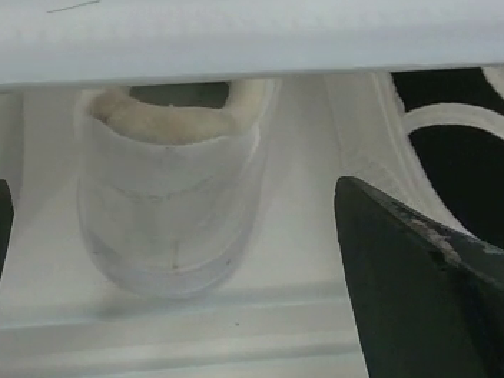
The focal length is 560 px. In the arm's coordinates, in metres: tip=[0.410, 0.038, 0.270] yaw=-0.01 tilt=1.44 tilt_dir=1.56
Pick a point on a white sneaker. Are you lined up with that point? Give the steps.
White sneaker: pixel (172, 152)
Where the gripper would land if it went straight down: (171, 191)
Error right in the image ≈ 0.000 m
Error up in the image ≈ 0.011 m
Image right, in the arm's axes = (cos(yaw), sin(yaw)) = (cos(-0.01), sin(-0.01)) = (1.000, -0.010)
Image up, in the arm's axes = (-sin(yaw), cos(yaw)) = (0.010, 1.000)
Move = error right * image right + error up * image up = 0.000 * (1.000, -0.010) + 0.011 * (0.010, 1.000) = (0.000, 0.011) m
Target = tip + move = (0.410, 0.038) + (0.000, 0.011) = (0.410, 0.049) m
Length of the move = sqrt(0.000^2 + 0.011^2) = 0.011 m
Lined up (within 0.02 m)? 0.011 < 0.02, so yes
